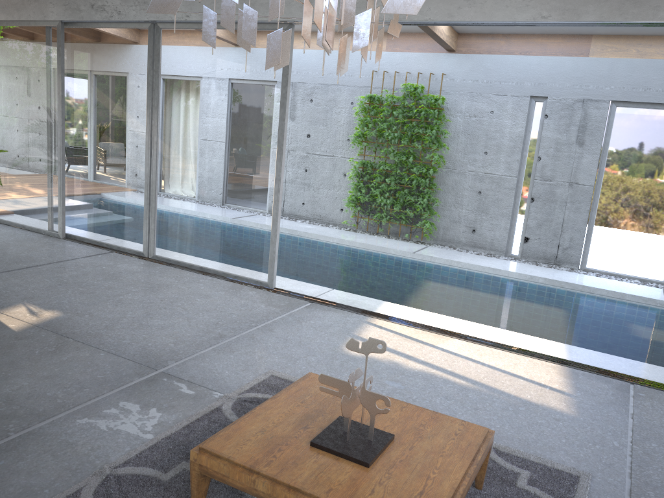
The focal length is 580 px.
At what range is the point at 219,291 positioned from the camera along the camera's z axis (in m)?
5.99

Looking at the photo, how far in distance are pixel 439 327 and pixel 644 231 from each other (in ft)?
14.7

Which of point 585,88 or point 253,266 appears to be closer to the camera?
point 253,266

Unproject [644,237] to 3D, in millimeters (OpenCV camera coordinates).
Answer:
(4472, -162, 8220)

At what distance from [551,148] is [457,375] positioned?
17.5 feet

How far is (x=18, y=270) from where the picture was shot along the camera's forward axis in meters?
6.05

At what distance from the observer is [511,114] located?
8.76 metres

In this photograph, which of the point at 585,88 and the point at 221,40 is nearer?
the point at 221,40

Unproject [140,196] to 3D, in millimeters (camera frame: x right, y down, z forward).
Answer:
(-2325, -641, 6978)

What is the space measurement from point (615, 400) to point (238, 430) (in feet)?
9.80

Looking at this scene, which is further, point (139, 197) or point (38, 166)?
point (38, 166)

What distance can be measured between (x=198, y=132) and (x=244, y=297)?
6.45 feet

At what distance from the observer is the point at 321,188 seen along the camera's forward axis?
10495 millimetres

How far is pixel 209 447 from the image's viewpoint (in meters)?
2.54

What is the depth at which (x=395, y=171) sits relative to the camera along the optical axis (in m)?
9.49

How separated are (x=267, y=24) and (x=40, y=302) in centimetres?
344

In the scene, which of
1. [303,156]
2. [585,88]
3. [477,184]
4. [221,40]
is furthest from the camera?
[303,156]

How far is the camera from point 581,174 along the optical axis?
27.6 feet

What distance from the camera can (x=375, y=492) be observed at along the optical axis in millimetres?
2336

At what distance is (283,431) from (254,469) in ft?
1.10

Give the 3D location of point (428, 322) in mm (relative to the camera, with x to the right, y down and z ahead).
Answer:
(942, 720, 5622)

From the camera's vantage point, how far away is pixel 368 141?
32.0ft

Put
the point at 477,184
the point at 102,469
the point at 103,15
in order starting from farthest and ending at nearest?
1. the point at 477,184
2. the point at 103,15
3. the point at 102,469
